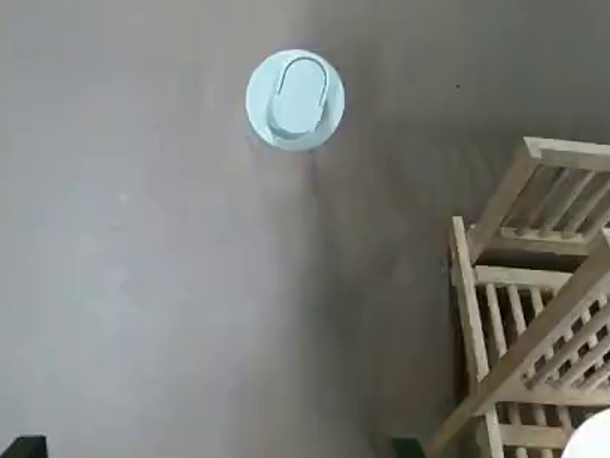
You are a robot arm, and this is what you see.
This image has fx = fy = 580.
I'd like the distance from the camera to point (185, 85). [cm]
56.2 cm, roughly.
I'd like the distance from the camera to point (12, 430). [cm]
58.4 cm, roughly.
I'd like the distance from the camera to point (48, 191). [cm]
55.9 cm, roughly.
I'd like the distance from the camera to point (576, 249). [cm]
59.0 cm, roughly.
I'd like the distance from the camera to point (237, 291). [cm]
59.6 cm, roughly.
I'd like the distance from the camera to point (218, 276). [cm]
59.1 cm, roughly.
